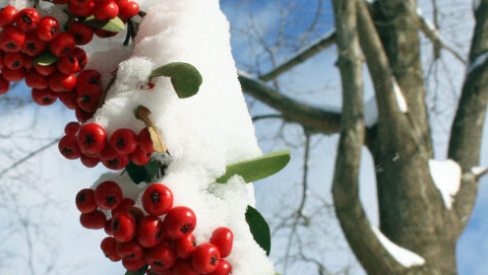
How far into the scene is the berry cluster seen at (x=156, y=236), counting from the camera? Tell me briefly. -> Its depth is about 10.4 in.
